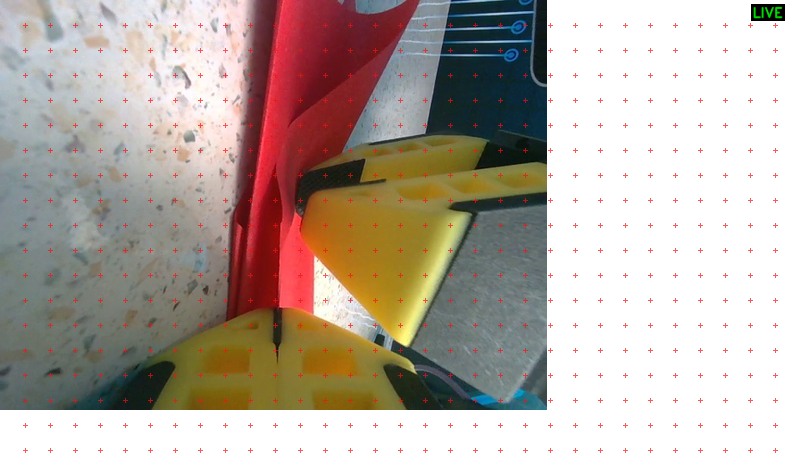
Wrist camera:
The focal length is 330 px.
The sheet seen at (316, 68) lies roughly 7.4 cm from the fingertips.
